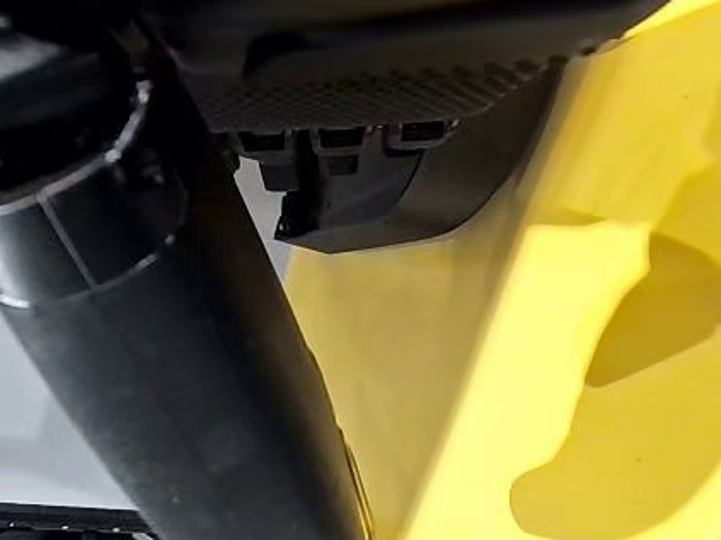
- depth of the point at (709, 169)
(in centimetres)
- ~12.6 centimetres
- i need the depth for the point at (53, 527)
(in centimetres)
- ~64.0 centimetres
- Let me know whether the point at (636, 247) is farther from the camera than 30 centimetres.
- nope
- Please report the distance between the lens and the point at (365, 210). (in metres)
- ~0.157 metres
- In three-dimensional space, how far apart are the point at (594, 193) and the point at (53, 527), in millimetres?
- ~789 millimetres
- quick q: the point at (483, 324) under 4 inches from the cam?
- nope
